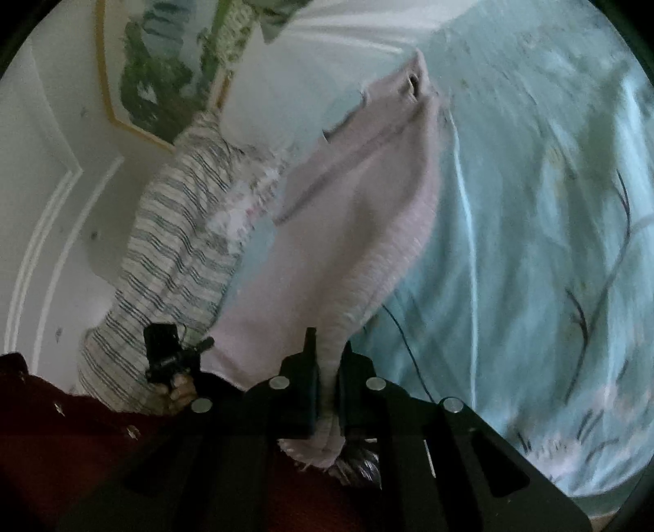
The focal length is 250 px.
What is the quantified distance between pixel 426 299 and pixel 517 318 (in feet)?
0.218

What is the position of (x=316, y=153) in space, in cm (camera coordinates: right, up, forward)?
(-2.2, 28.3, 57.8)

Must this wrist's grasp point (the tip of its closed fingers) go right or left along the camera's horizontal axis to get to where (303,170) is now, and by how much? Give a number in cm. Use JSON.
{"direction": "left", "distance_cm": 6.1}

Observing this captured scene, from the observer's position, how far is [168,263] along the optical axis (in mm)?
726

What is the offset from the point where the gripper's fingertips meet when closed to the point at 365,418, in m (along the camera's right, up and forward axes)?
(0.011, -0.011, -0.060)

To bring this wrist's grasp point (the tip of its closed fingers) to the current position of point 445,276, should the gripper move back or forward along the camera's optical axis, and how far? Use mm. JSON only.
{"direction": "forward", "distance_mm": 23}

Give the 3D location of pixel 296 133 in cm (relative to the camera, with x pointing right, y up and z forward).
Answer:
(-10.4, 47.3, 79.3)

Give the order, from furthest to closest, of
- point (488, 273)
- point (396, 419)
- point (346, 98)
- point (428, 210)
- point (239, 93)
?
point (239, 93) > point (346, 98) > point (428, 210) > point (488, 273) > point (396, 419)

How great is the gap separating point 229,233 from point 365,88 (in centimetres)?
65.7

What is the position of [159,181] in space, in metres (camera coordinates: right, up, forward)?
(-0.664, 0.346, 0.803)

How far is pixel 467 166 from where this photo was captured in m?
0.174

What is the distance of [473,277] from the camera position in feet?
0.434

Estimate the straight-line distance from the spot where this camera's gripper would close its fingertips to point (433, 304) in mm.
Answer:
72

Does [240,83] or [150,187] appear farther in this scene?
[150,187]

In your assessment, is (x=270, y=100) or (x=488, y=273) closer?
(x=488, y=273)

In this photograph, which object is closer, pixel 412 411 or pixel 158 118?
pixel 412 411

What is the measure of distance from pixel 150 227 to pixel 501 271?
0.955 m

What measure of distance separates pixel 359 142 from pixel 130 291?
783 millimetres

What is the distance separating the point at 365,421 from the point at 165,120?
5.978ft

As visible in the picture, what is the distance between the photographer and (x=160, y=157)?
1.513m

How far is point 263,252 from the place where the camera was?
617mm

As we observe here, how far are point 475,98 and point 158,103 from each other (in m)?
1.659

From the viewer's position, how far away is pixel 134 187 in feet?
5.176

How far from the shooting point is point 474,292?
128 millimetres

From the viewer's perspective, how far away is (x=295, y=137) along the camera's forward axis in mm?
817

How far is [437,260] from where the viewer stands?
16.4 cm

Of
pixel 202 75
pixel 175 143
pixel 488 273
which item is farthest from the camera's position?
pixel 175 143
